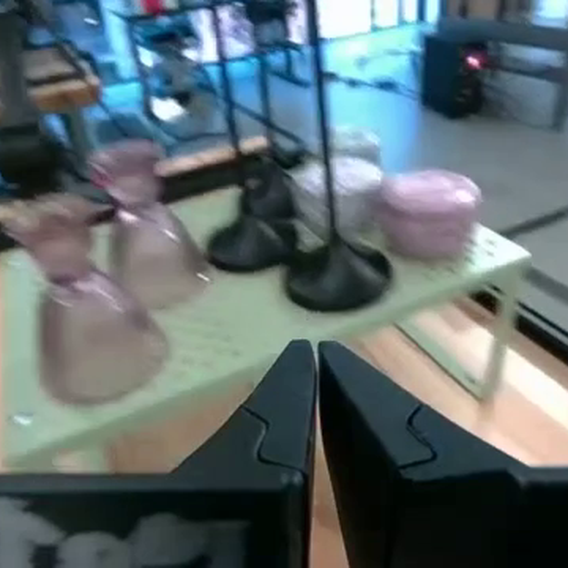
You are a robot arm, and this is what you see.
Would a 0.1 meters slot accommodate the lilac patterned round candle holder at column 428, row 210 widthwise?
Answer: Yes
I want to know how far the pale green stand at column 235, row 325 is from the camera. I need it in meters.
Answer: I'd estimate 0.295 meters.
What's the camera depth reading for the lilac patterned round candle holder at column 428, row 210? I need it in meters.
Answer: About 0.306 meters.
